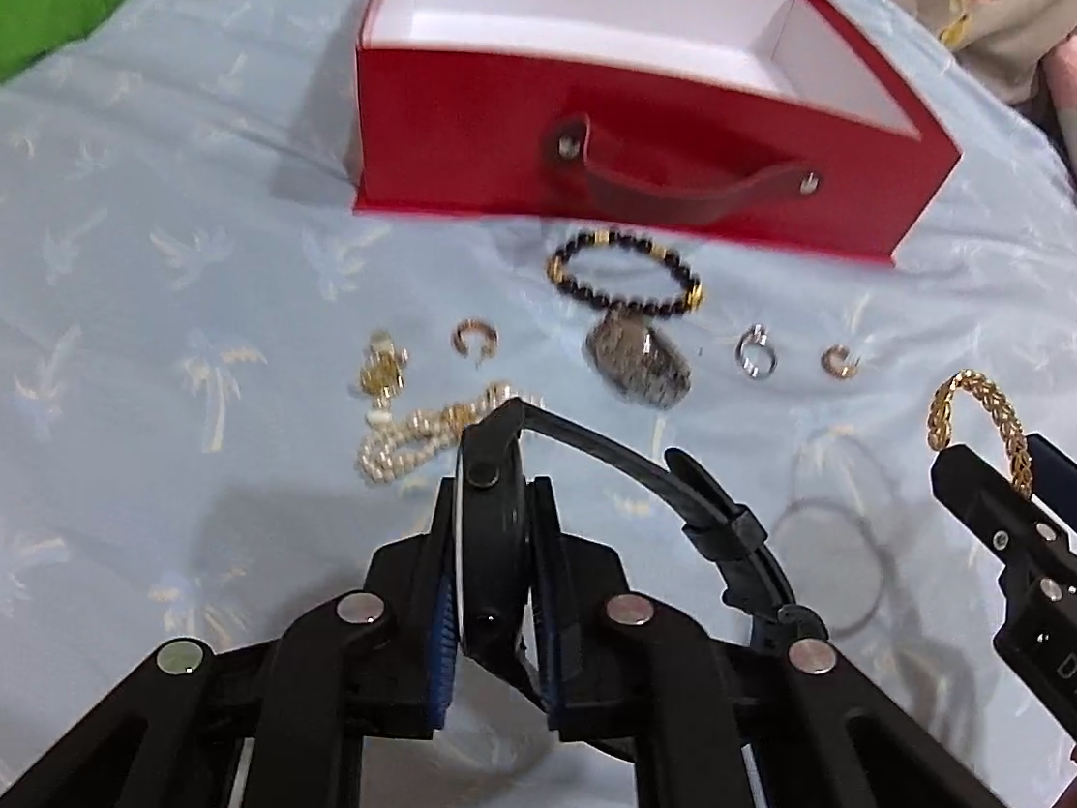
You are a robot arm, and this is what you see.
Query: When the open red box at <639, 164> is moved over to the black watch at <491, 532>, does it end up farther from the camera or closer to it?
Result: closer
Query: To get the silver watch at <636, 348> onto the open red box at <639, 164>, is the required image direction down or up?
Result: up
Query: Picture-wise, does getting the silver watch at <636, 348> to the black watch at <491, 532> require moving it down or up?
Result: down
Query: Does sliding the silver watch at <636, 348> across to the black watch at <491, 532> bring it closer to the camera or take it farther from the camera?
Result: closer
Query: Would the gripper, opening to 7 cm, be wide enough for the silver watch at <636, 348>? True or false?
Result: true
